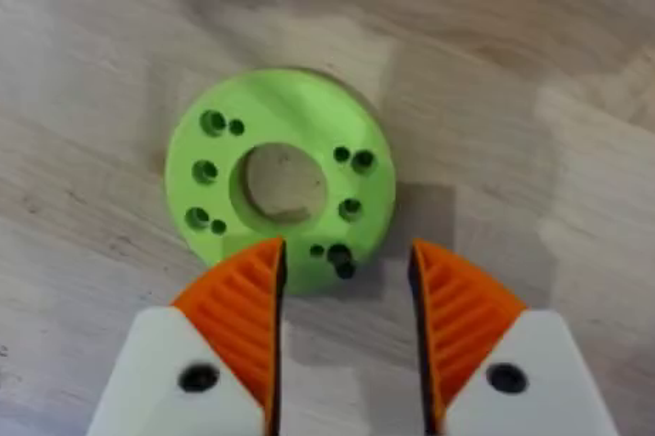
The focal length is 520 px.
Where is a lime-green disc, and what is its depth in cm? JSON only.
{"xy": [287, 106], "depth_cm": 19.2}
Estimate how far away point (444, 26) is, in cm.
19.7
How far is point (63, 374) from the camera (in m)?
0.263
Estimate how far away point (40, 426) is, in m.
0.275
